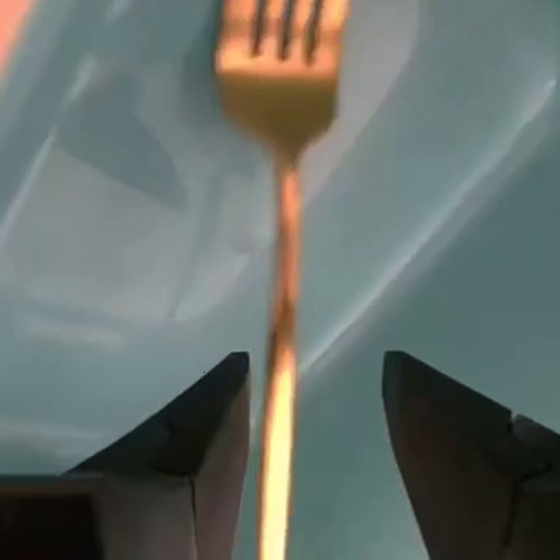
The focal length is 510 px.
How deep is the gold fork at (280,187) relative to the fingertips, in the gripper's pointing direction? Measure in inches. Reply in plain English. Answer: The gold fork at (280,187): 1.1 in.
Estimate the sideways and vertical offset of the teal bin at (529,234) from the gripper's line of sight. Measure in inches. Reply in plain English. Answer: Just 2.3 in to the right and 0.8 in up.
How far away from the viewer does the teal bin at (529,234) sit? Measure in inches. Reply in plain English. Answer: Maybe 5.3 in.
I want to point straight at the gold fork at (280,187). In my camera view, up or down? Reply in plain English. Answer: Nudge it up.
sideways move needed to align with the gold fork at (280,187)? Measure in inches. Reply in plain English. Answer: Probably 0.4 in to the left.
